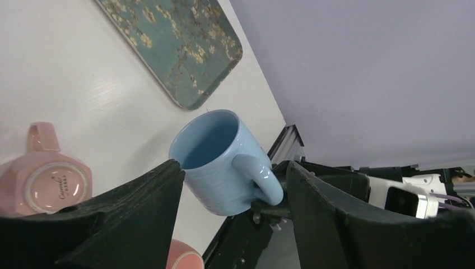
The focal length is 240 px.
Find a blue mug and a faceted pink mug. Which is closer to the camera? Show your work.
Blue mug: pixel (218, 188), depth ≈ 23.8 cm
Faceted pink mug: pixel (46, 179), depth ≈ 21.5 cm
Depths: 21.5 < 23.8
Answer: faceted pink mug
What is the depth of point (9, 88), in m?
0.288
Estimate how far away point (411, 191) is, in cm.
24.2
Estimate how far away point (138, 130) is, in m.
0.408
